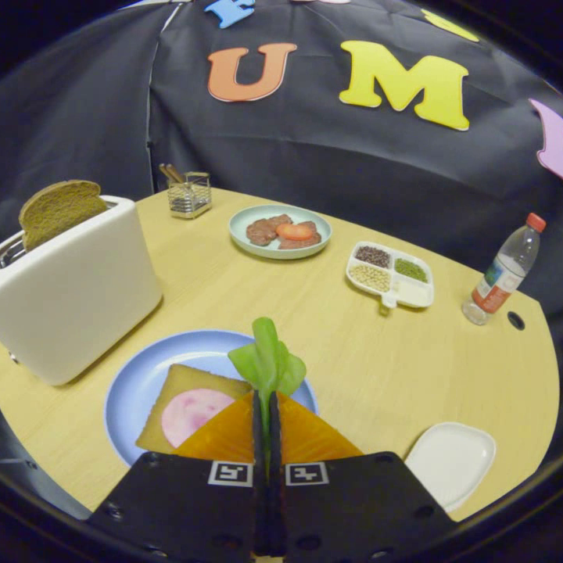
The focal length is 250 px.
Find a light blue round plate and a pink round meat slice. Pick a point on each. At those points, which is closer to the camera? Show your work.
Light blue round plate: at (259, 212), depth: about 53.2 cm
Pink round meat slice: at (196, 405), depth: about 18.7 cm
Comparison: 18.7 < 53.2
Answer: pink round meat slice
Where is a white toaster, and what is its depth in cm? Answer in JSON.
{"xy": [61, 295], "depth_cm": 16.8}
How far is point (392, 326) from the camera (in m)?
0.33
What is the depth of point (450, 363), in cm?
26.3
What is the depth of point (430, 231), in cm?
58.7
